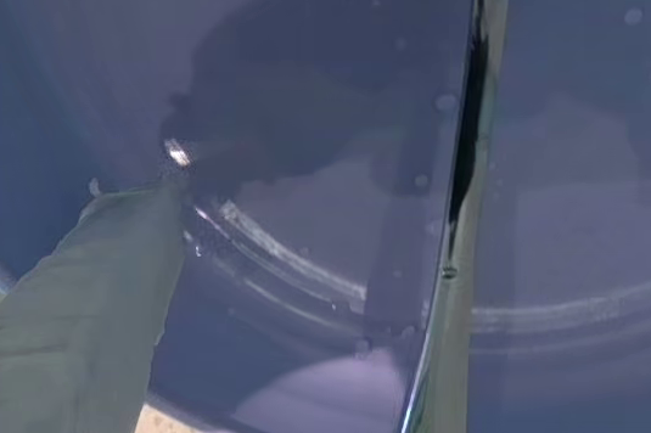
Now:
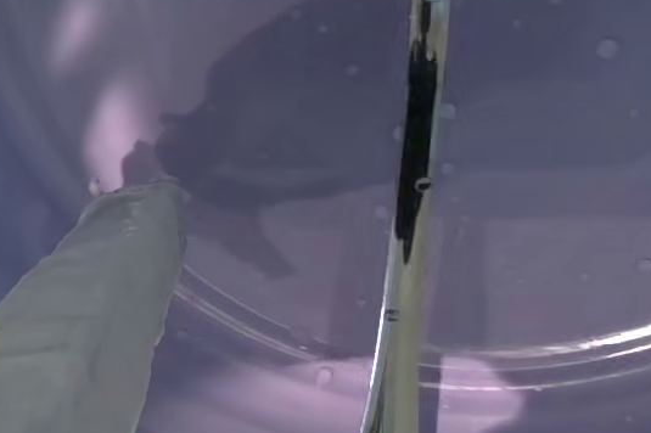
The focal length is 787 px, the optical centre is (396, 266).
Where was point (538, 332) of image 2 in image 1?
[564, 291]
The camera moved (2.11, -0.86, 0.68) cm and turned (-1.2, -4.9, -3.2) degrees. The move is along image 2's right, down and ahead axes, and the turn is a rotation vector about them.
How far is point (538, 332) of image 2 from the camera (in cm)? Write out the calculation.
In image 1: (564, 291)
Lens distortion: small
With the camera's turn undone = (564, 291) rotated by (1.2, 4.9, 3.2) degrees = (634, 286)
Parallax in x = 634 − 538 = 96 px
Pixels from centre = 634 − 396 = 238 px
Depth = (focal length × move right − pixels from centre × move ahead) ÷ parallax = (787 × 2.11 − 238 × 0.68) ÷ 96 = (1660.57 − 161.84) ÷ 96 = 1498.73 ÷ 96 = 15.6 cm
